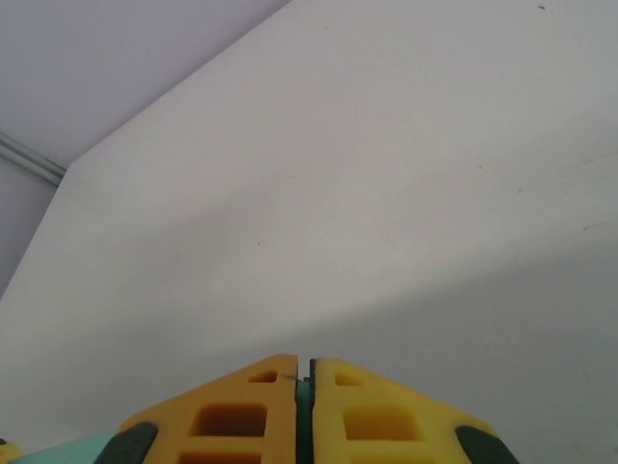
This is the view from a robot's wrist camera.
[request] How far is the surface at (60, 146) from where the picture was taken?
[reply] 74.7 cm
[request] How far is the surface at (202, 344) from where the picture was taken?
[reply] 28.9 cm
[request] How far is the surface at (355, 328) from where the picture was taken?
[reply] 21.8 cm
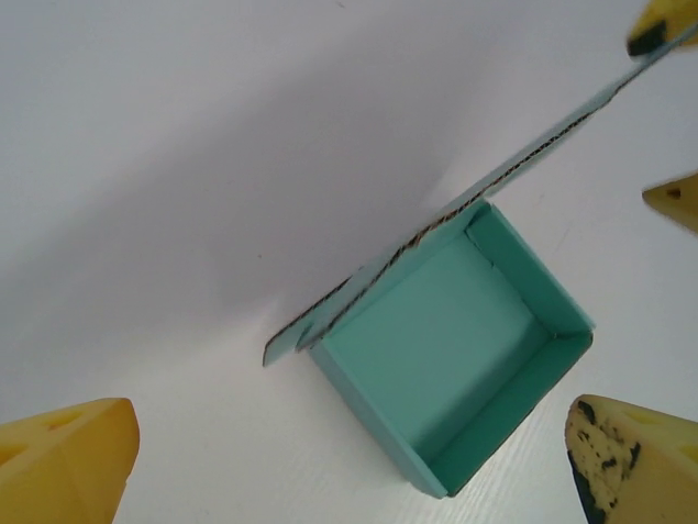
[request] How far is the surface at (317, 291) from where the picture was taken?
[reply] 27.7 cm
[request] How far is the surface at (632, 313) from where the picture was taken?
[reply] 33.4 cm
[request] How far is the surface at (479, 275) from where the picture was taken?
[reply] 31.0 cm
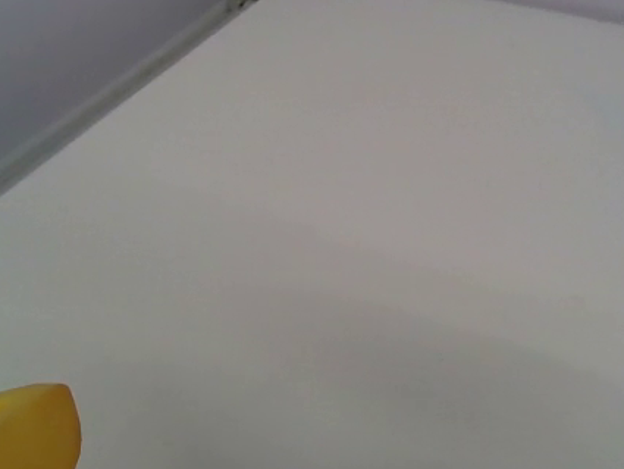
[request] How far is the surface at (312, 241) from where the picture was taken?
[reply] 25.2 cm
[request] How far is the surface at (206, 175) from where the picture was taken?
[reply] 28.5 cm
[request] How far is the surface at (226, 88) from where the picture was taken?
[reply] 34.4 cm
